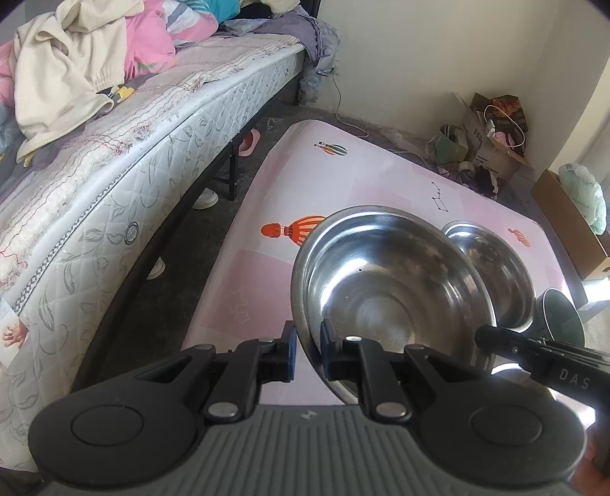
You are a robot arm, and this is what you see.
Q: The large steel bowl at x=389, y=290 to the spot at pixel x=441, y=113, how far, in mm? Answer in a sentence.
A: A straight line from the large steel bowl at x=389, y=290 to the spot at pixel x=441, y=113 would be 1726 mm long.
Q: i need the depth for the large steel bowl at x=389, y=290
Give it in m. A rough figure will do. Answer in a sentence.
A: The z-distance from the camera to the large steel bowl at x=389, y=290 is 0.20 m.
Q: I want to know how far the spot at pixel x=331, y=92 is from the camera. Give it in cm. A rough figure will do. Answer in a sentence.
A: From where the picture was taken, the spot at pixel x=331, y=92 is about 152 cm away.
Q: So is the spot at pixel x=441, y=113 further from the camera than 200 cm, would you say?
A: No.
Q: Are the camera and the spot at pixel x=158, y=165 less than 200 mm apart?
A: No.
